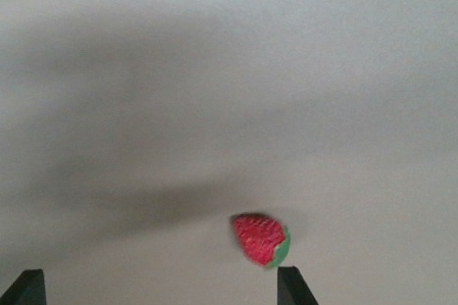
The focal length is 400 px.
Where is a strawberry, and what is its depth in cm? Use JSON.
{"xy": [263, 238], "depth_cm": 23.9}
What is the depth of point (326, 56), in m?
0.226
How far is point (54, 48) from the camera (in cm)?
22.0
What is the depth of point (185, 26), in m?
0.218
